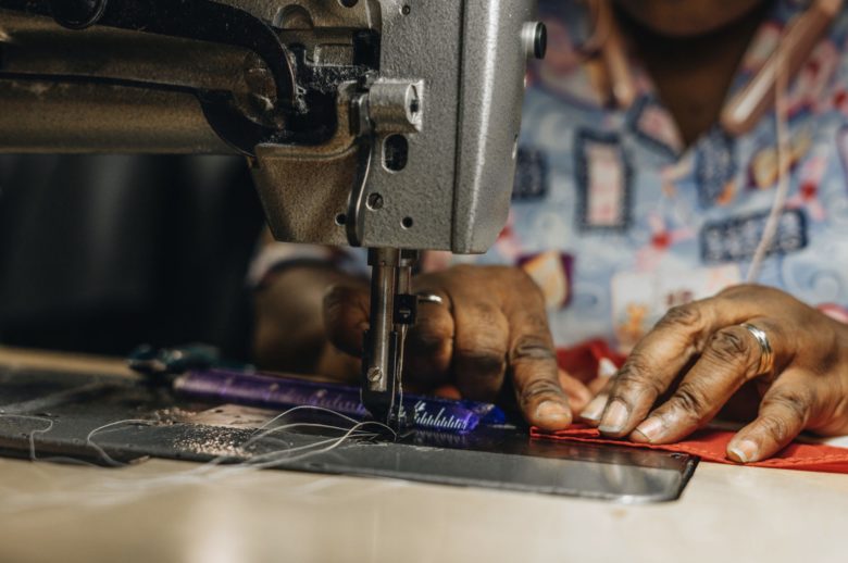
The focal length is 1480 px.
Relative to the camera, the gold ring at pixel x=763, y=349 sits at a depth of 59.1 cm.
